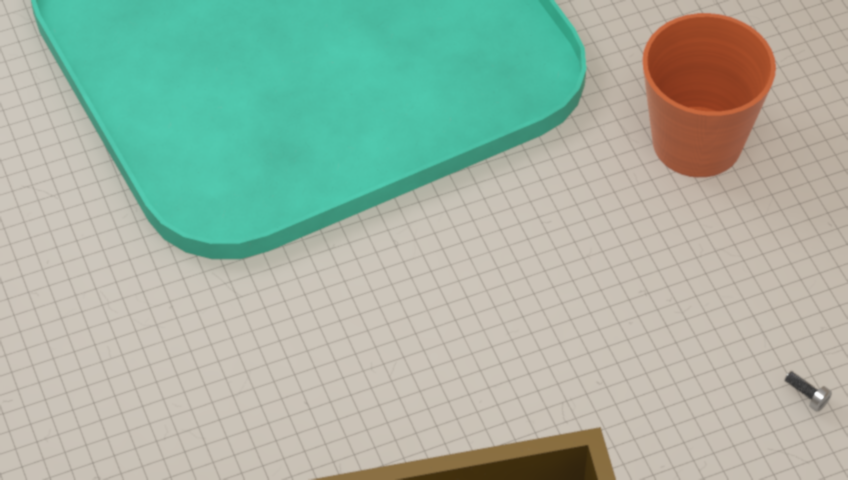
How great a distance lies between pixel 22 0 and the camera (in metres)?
1.61

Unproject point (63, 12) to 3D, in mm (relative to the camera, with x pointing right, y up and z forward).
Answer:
(-237, 150, 1598)

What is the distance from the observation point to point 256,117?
1.55 metres

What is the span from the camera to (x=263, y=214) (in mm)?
1502

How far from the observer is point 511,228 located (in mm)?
1500

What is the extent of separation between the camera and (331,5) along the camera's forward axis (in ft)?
5.26

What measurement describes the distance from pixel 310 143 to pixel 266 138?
0.03m

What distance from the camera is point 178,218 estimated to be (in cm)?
150.0

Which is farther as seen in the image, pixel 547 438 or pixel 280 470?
pixel 280 470

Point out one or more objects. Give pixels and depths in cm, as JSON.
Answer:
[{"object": "cup", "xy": [708, 81], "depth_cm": 153.5}]

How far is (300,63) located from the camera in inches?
61.93

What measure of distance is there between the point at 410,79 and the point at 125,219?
0.21 m

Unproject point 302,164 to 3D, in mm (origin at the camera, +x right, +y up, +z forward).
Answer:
(-76, 47, 1525)

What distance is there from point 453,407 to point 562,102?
228 millimetres

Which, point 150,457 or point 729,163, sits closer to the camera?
point 150,457

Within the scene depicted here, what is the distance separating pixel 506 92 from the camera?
1559 millimetres

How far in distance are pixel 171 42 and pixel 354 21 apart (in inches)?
4.73

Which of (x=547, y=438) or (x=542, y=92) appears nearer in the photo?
(x=547, y=438)
